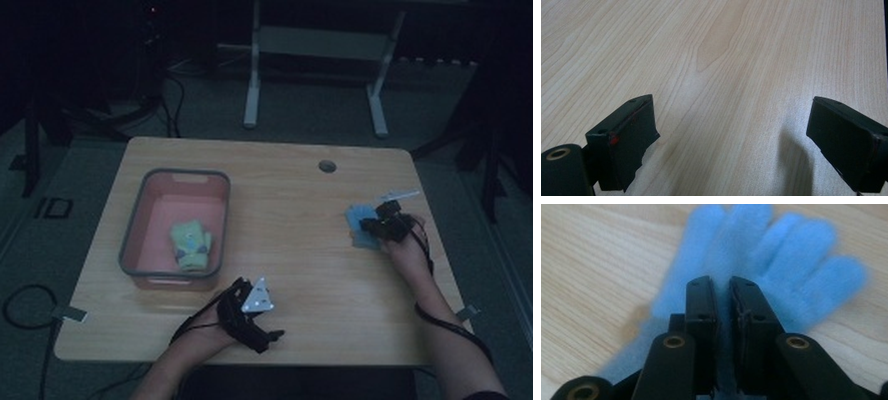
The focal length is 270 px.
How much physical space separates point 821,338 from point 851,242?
5.4cm

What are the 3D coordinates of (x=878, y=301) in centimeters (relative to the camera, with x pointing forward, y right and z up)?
(12.8, 7.4, 0.1)

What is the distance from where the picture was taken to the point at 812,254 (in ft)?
0.365

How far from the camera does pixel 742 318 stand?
0.266 feet

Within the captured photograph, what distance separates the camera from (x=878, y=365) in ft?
0.387

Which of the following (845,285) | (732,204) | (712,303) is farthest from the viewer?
(732,204)

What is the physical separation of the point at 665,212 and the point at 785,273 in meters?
0.071

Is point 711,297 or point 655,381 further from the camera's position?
point 711,297

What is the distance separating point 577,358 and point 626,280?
4.0cm

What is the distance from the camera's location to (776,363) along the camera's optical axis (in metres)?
0.071

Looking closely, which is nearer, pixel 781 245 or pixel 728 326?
pixel 728 326

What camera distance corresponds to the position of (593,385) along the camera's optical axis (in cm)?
5.9

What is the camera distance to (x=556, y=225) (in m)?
0.132

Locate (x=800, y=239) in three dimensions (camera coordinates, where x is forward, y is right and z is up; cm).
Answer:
(11.5, 3.6, 2.6)

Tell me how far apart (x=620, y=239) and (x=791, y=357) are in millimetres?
102

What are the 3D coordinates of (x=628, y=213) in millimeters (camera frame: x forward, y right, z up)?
(137, -46, 47)

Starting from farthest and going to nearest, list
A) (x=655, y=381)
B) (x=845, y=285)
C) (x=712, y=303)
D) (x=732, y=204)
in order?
(x=732, y=204), (x=845, y=285), (x=712, y=303), (x=655, y=381)

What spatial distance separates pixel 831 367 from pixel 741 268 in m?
0.057

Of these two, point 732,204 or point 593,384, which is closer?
point 593,384

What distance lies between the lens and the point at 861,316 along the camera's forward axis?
125mm

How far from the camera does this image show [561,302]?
11.8 cm

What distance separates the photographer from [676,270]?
114 mm

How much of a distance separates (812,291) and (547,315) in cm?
11.3
